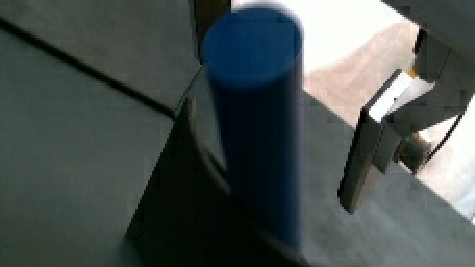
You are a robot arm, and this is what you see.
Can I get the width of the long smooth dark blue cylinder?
~3.5 cm
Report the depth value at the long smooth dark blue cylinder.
~12.4 cm
